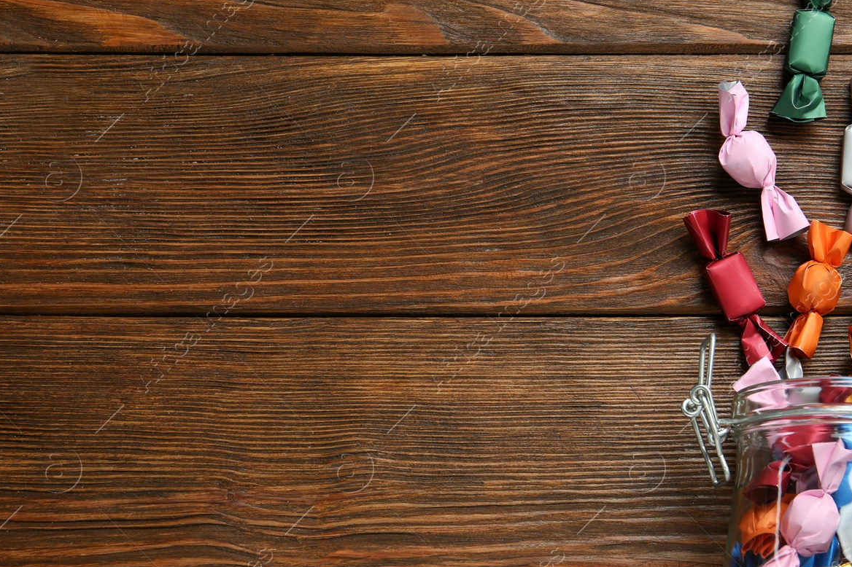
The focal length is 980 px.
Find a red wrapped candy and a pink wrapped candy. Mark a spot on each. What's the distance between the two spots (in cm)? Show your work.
Red wrapped candy: at (734, 283), depth ≈ 45.9 cm
Pink wrapped candy: at (755, 163), depth ≈ 46.0 cm
Gap in the image plane ≈ 5.8 cm
Depth gap = 46.0 - 45.9 = 0.1 cm
Distance = √(gap in the image plane² + depth gap²) = √(5.8² + 0.1²) = 5.8 cm
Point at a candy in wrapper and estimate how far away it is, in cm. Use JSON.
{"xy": [810, 41], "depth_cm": 46.6}
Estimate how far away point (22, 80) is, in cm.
48.4
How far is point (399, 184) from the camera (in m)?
0.479
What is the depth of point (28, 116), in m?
0.484
